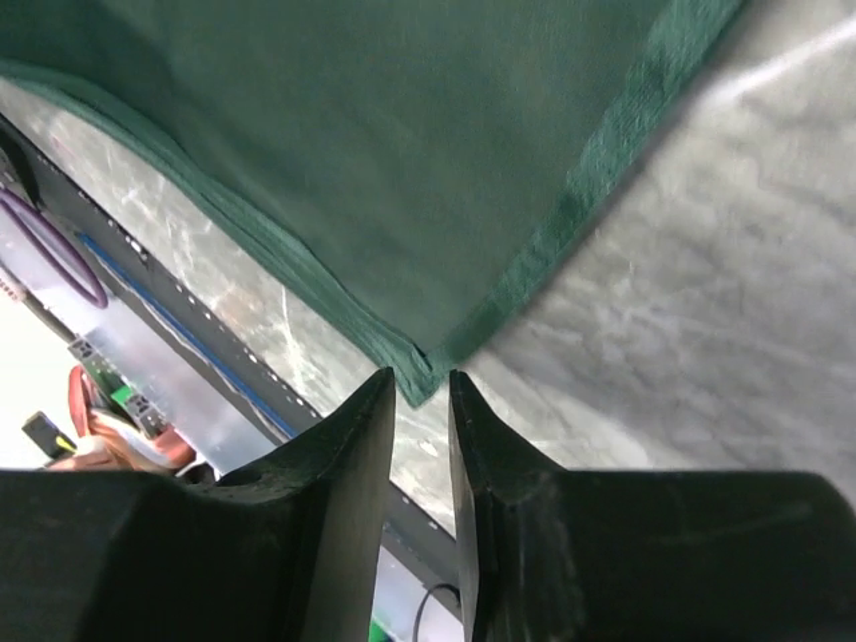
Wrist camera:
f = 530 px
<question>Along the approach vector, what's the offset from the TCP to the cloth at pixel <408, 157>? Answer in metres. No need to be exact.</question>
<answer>0.03</answer>
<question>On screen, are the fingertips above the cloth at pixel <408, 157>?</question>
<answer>no</answer>
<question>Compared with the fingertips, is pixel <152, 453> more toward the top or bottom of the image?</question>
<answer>bottom</answer>
